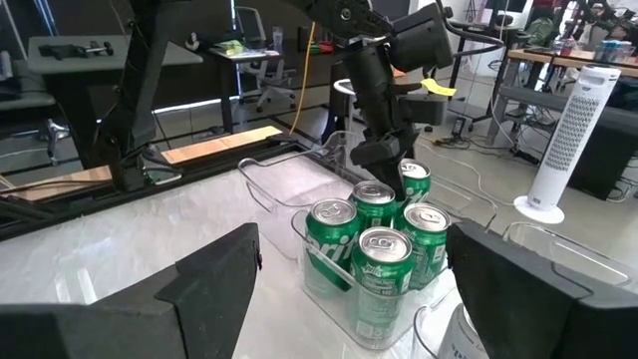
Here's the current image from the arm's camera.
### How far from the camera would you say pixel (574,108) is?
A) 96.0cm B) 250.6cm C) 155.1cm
C

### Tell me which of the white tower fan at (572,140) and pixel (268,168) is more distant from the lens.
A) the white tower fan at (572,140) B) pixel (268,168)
A

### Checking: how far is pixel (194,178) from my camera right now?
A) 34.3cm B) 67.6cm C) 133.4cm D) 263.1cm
B

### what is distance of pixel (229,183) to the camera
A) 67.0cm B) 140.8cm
A

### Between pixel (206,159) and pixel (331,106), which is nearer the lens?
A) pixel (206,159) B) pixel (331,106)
A

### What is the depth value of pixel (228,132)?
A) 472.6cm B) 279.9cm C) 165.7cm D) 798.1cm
B

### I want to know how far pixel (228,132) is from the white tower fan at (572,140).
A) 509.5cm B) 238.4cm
B

